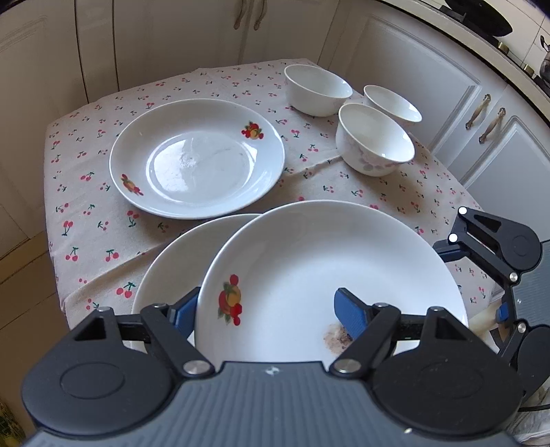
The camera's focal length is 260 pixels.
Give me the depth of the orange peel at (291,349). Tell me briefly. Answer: This image doesn't seem to have an orange peel in it.
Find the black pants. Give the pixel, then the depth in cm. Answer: I can't find the black pants in this picture.
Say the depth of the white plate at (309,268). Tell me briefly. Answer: Close to 17cm.
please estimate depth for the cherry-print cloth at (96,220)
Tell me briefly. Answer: Around 21cm.
